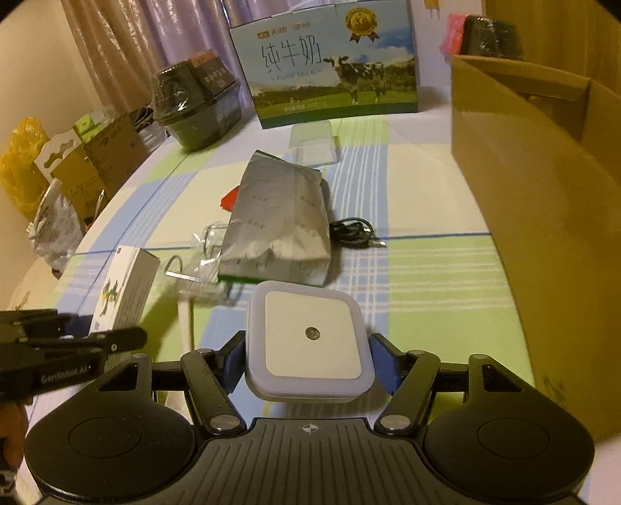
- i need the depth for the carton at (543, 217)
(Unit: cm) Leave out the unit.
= 12.4
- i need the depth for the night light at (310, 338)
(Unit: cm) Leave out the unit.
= 12.1
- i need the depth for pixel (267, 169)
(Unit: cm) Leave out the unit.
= 27.5
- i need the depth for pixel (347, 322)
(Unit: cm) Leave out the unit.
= 13.1
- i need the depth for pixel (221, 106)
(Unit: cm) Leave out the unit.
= 45.4
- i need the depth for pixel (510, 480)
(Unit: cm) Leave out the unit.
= 3.2
